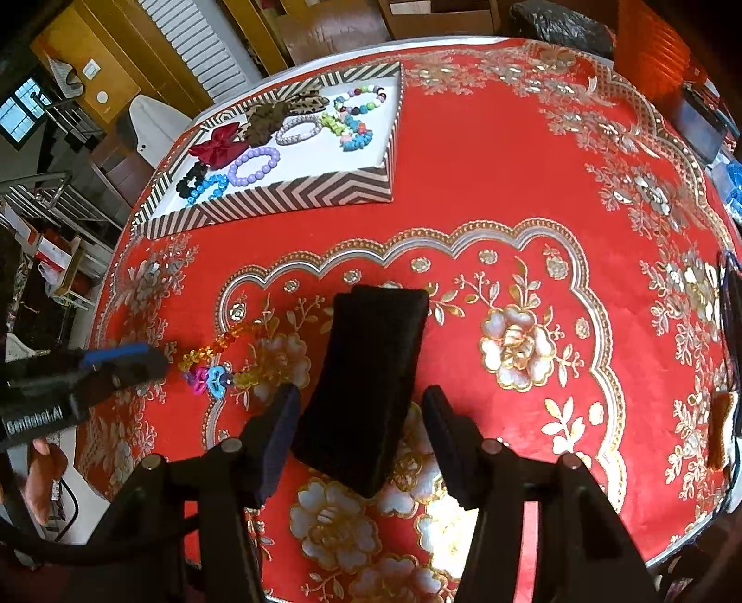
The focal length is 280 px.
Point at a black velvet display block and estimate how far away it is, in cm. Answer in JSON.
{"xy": [366, 376], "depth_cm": 13.3}
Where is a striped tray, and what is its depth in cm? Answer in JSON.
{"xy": [288, 197], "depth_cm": 20.6}
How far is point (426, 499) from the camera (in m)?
0.13
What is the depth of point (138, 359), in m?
0.13
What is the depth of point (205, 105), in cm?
82.2
